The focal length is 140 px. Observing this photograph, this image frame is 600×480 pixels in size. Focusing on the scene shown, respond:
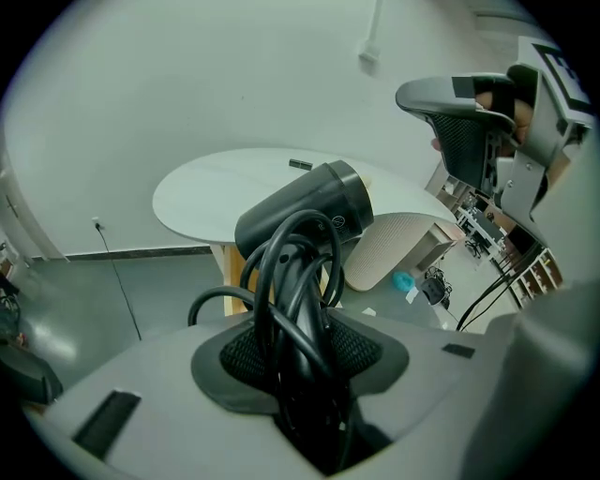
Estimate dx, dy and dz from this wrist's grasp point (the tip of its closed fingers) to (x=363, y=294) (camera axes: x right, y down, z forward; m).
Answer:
(0.470, 0.362, 0.871)

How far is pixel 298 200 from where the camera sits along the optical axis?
0.126 meters

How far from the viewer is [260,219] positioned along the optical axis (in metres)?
0.134

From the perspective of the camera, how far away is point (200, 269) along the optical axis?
0.744 m

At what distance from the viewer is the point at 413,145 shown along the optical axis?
0.720 meters

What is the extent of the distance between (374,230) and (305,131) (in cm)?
61.3

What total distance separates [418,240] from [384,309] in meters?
0.590

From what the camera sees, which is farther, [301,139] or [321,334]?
[301,139]

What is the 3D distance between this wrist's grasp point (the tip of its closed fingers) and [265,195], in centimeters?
22.5

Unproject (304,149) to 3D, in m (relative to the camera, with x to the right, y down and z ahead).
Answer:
(0.021, -0.452, 0.637)

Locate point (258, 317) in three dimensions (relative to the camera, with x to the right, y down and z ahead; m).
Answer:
(-0.028, 0.053, 0.087)

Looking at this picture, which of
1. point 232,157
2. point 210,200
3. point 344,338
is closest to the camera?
point 344,338

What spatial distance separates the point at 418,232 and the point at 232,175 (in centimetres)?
82.5

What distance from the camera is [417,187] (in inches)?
25.24

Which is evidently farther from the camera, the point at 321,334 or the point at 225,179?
the point at 225,179

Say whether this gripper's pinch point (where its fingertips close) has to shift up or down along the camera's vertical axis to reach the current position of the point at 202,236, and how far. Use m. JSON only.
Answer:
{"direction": "up", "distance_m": 0.058}

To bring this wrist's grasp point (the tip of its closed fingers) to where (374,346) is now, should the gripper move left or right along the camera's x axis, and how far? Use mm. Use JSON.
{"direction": "right", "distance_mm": 31}

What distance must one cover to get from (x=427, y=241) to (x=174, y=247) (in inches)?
82.84

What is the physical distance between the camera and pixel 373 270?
841 mm

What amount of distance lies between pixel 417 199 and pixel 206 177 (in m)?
0.734

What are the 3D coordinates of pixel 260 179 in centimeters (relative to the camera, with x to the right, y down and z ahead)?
(-9.5, -14.4, 31.6)

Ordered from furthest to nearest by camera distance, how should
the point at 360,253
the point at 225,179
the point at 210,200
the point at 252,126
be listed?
the point at 360,253 > the point at 252,126 > the point at 225,179 > the point at 210,200

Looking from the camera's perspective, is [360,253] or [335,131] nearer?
[335,131]

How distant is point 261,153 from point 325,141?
353 millimetres

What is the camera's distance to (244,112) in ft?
1.500

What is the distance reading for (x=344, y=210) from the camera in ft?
0.392

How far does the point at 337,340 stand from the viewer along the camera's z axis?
0.092 meters
